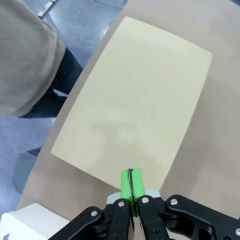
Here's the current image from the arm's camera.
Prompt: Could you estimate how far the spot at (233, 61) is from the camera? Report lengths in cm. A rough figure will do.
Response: 46 centimeters.

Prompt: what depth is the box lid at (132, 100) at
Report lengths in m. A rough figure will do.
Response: 0.34 meters.

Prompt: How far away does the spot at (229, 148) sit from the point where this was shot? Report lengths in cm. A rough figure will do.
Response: 43 centimeters.

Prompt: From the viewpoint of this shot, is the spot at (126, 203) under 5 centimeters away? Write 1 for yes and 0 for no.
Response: 0

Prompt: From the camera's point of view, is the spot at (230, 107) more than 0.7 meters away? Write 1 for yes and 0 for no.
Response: 0

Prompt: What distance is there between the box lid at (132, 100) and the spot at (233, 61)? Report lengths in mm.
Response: 377 millimeters.

